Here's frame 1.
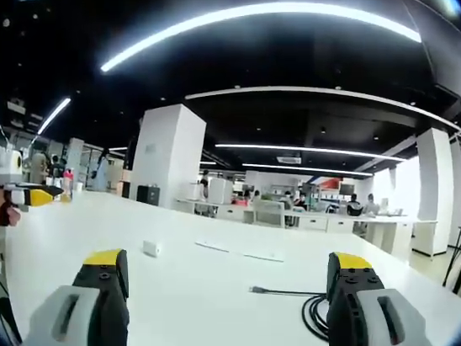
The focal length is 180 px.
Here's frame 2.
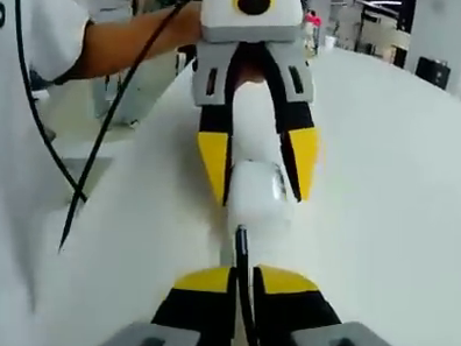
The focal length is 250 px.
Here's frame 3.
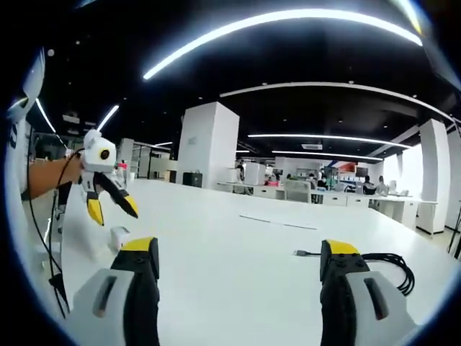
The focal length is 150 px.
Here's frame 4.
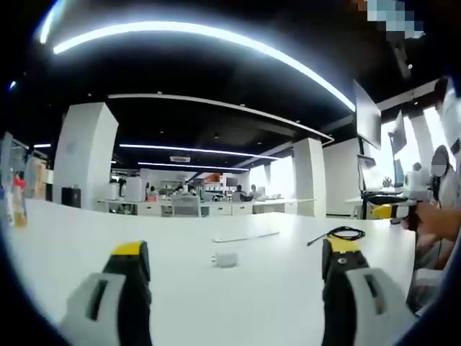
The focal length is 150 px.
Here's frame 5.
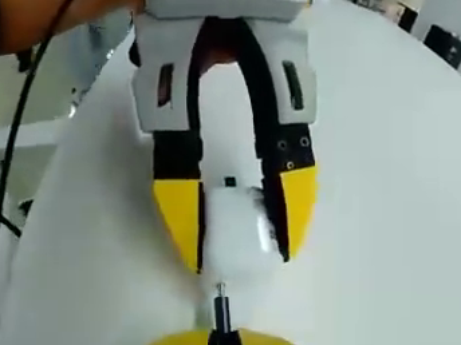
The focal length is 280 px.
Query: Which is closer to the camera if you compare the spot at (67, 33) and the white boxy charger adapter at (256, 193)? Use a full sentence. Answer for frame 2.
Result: The nearer one is the white boxy charger adapter at (256, 193).
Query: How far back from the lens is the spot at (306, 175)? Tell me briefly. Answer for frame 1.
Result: Close to 5.57 meters.
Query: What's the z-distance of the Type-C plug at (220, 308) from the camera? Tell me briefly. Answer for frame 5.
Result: I'd estimate 0.12 meters.
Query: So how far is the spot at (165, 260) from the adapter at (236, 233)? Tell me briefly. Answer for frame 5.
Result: About 0.05 meters, straight-line.
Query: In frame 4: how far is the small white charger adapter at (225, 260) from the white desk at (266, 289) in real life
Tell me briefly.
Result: ~0.14 meters
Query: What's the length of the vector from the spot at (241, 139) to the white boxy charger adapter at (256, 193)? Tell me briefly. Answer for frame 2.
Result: Close to 0.13 meters.
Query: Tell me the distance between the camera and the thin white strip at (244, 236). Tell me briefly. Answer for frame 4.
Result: Looks like 0.59 meters.
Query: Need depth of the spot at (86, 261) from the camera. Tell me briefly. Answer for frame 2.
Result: Roughly 0.13 meters.
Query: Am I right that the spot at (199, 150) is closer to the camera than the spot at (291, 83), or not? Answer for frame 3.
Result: no
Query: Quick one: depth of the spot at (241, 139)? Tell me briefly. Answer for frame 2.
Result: It's roughly 0.27 meters from the lens.
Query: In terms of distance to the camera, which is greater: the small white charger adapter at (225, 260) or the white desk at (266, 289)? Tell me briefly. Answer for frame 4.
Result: The small white charger adapter.
